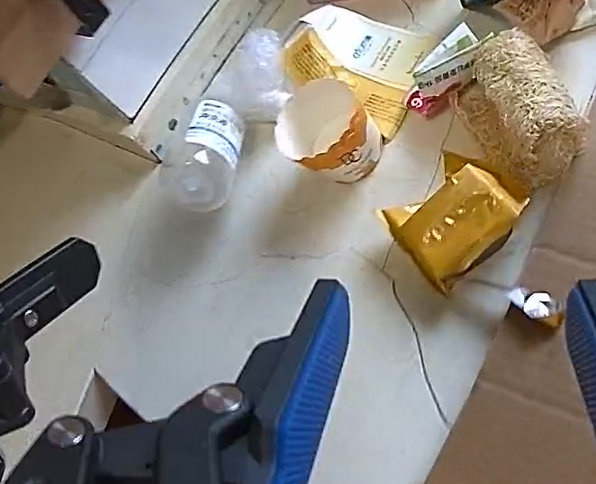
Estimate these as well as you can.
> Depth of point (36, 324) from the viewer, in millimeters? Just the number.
153
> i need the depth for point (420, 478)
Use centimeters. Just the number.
27.5
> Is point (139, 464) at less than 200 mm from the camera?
Yes.
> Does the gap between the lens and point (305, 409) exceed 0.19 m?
No.
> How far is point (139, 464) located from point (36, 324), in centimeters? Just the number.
8.7
